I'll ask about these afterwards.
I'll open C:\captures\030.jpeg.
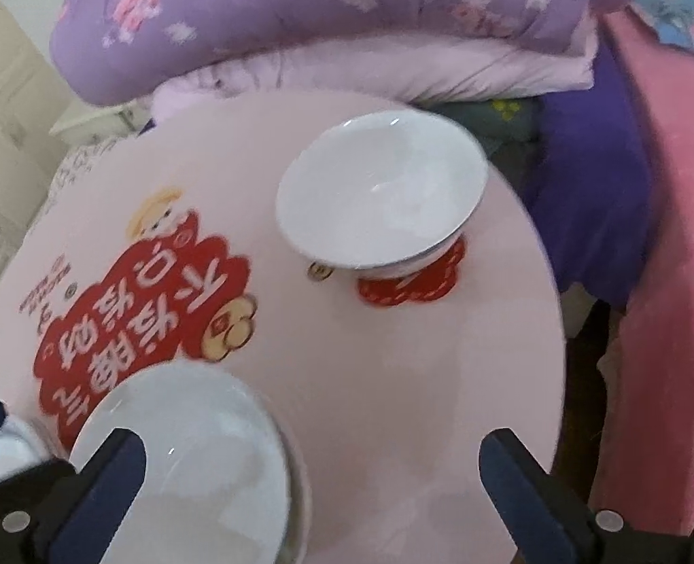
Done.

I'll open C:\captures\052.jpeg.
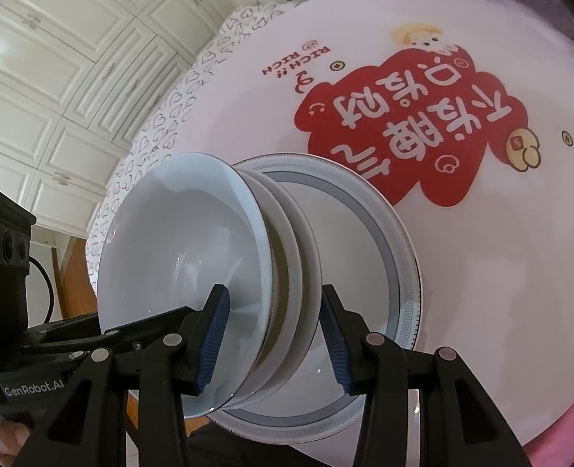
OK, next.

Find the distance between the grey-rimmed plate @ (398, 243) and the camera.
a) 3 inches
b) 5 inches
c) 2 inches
b
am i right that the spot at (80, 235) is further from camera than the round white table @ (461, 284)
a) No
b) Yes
b
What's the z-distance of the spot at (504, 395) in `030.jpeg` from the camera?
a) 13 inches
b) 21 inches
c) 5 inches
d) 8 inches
d
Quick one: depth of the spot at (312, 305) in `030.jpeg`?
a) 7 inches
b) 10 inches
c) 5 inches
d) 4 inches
b
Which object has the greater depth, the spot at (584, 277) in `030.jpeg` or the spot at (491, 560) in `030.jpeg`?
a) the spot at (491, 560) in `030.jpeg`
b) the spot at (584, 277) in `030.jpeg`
b
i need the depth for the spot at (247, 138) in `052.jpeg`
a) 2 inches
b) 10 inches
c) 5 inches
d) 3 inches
b
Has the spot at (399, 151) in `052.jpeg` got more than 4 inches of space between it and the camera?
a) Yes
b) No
a
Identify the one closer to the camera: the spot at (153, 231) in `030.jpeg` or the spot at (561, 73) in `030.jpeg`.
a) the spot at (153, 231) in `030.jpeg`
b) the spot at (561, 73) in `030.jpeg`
a
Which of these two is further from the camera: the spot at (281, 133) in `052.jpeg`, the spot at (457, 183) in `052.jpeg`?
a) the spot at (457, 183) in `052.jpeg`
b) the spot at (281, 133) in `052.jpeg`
b
